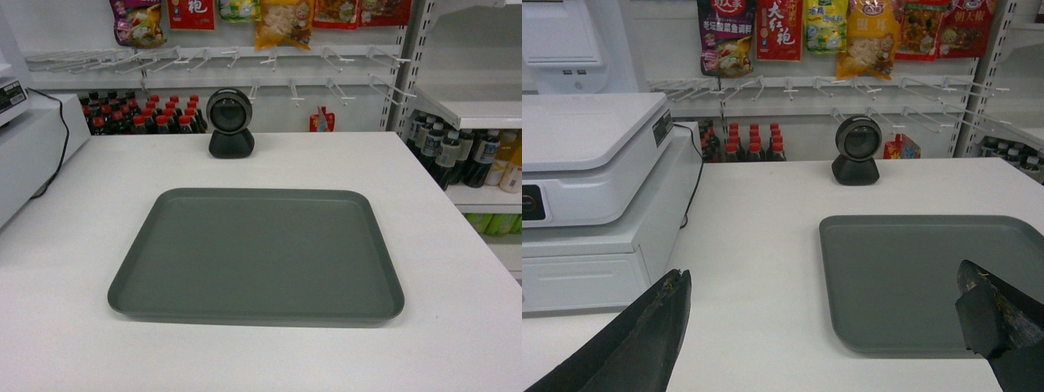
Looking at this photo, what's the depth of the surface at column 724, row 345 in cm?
35.4 cm

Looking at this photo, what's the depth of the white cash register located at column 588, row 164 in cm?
30.6 cm

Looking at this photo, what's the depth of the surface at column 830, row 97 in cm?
112.9 cm

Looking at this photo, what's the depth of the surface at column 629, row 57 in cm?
56.9 cm

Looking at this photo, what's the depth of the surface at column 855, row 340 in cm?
35.4 cm

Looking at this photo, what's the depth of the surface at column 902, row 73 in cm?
110.3 cm

